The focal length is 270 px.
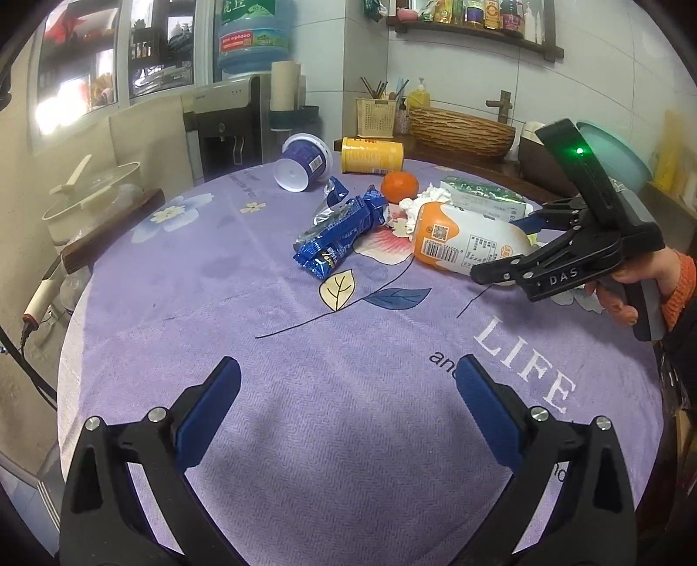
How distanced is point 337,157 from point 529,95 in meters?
0.93

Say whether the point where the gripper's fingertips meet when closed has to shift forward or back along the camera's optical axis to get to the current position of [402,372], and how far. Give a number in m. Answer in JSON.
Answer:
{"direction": "forward", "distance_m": 0.034}

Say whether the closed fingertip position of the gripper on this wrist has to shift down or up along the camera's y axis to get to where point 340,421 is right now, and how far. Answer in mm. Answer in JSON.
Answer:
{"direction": "down", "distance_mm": 45}

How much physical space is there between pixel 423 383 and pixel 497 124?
79.7 cm

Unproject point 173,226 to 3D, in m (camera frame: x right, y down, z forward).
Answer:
(-0.247, -0.079, 0.314)

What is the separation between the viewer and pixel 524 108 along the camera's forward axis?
0.75 m

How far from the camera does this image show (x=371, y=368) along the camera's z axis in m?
0.17

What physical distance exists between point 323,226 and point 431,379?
16.6cm

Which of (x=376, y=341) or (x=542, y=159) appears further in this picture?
(x=542, y=159)

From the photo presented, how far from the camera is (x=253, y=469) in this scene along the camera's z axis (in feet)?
0.36

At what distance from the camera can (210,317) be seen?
195 millimetres

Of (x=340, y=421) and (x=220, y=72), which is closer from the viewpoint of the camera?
(x=340, y=421)

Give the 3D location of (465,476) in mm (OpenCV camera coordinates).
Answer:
(64, 107, 108)

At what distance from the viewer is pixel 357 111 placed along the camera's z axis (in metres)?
0.84

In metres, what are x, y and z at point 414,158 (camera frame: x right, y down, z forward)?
(0.199, -0.372, 0.726)

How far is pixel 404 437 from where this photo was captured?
130 millimetres

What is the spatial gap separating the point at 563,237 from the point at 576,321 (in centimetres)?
11.5

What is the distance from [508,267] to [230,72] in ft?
3.32

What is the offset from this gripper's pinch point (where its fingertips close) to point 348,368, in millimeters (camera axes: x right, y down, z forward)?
(1, 21, 36)

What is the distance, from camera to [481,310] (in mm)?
210

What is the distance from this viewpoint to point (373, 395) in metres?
0.15

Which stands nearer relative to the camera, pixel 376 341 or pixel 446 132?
pixel 376 341

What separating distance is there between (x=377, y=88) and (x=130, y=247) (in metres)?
1.02

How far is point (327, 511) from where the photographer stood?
0.317 ft

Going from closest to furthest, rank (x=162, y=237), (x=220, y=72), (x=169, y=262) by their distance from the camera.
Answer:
(x=169, y=262) → (x=162, y=237) → (x=220, y=72)

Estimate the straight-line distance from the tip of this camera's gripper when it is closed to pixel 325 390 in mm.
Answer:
41

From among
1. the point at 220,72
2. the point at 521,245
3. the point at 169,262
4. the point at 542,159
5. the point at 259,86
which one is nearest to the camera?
the point at 521,245
